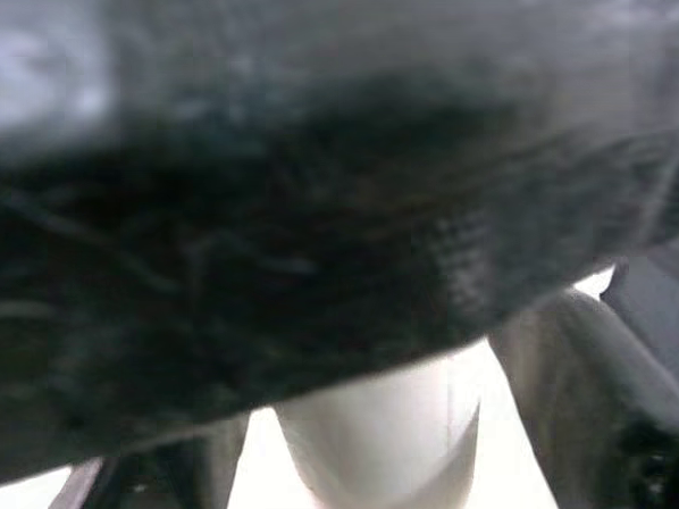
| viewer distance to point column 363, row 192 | 5.5 centimetres |
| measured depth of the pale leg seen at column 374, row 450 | 7.2 centimetres |
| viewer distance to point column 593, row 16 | 6.2 centimetres |
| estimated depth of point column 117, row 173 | 4.7 centimetres |
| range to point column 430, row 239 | 6.0 centimetres |
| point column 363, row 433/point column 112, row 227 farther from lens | Point column 363, row 433 |
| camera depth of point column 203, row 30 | 5.2 centimetres |
